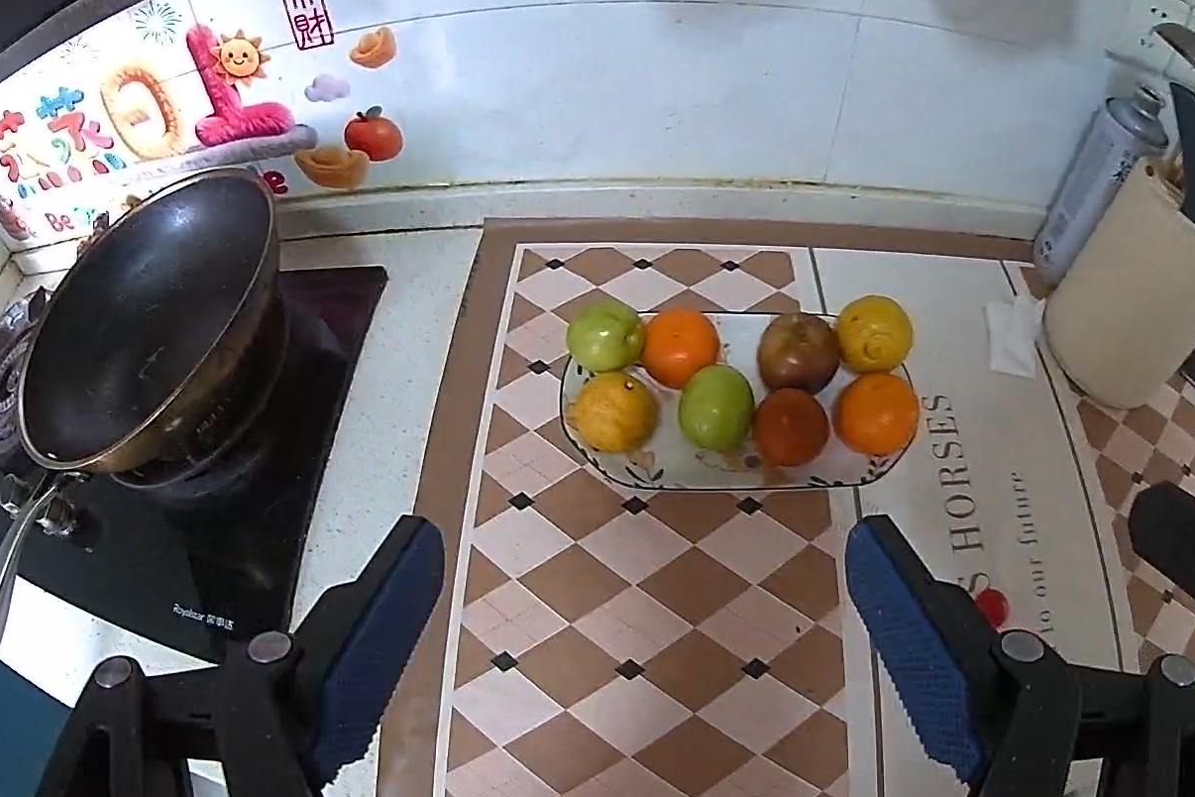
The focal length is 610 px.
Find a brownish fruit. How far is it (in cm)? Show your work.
Location: (799, 350)
Opposite edges: (757, 352), (839, 352)
Span in the image = 839 − 757 = 82 px
Physical span ≈ 6.3 cm
Distance = focal length × physical span ÷ span in the image = 610 × 6.3 ÷ 82 = 46.9 cm
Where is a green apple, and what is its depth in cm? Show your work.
Location: (606, 332)
Opposite edges: (569, 350), (642, 323)
Span in the image = √((642 − 569)² + (350 − 323)²) = 78 px
Physical span ≈ 5.6 cm
Distance = focal length × physical span ÷ span in the image = 610 × 5.6 ÷ 78 = 43.8 cm
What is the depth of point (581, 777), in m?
0.32
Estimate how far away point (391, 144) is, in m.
0.54
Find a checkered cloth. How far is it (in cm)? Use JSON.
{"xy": [650, 672], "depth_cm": 35.9}
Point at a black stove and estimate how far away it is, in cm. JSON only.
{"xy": [193, 565], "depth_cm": 38.0}
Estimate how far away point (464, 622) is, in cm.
37.8
